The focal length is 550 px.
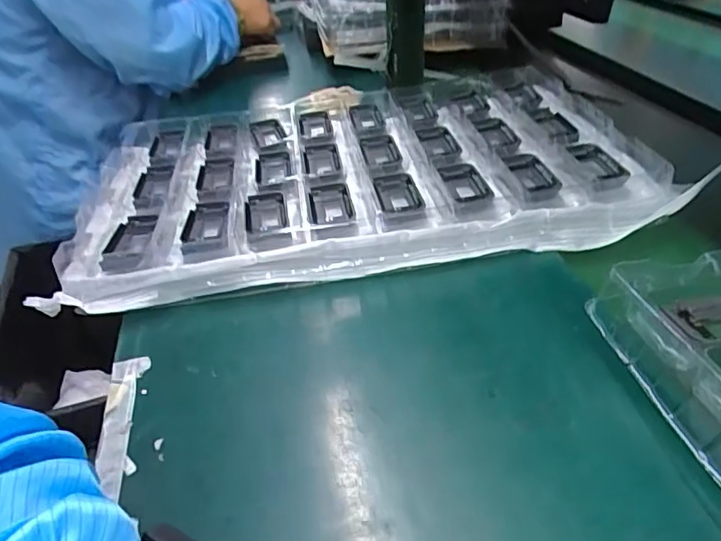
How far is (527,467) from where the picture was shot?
0.30m

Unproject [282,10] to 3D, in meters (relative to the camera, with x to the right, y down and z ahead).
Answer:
(-0.124, -0.410, 0.863)

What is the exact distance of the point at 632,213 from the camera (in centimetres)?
45.1

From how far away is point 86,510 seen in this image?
0.23 meters

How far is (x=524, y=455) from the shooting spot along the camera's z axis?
1.015 feet

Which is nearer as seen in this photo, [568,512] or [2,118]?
[568,512]

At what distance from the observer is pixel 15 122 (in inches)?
28.89

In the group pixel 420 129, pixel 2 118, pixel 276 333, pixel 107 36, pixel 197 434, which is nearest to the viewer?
pixel 197 434

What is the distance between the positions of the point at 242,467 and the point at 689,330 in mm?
275

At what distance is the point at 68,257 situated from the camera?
41.6 cm

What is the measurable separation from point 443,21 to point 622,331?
20.51 inches

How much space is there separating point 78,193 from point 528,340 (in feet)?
2.23

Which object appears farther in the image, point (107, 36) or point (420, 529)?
point (107, 36)

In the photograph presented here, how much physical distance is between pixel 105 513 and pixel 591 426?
0.26 metres

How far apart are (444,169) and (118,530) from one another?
14.94 inches

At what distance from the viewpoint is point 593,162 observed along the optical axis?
0.49m

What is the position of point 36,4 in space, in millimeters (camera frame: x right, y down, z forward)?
(-377, -310, 636)

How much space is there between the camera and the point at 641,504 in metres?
0.28

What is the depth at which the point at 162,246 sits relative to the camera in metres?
0.43

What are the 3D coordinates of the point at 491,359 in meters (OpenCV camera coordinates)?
(0.087, 0.059, 0.365)

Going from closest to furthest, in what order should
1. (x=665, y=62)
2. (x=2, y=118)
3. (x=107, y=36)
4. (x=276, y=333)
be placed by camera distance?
(x=276, y=333) → (x=107, y=36) → (x=2, y=118) → (x=665, y=62)

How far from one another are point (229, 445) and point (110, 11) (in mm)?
516
